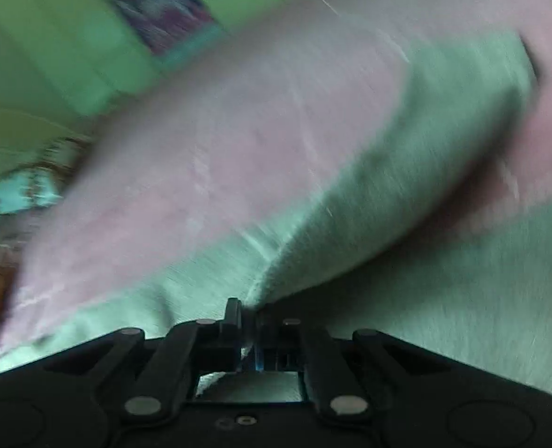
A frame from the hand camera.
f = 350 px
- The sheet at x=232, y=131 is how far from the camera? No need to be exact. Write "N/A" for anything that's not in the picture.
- Estimated at 49 cm.
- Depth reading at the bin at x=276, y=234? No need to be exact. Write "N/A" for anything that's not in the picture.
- N/A
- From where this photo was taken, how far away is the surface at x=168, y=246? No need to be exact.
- It's about 39 cm away.
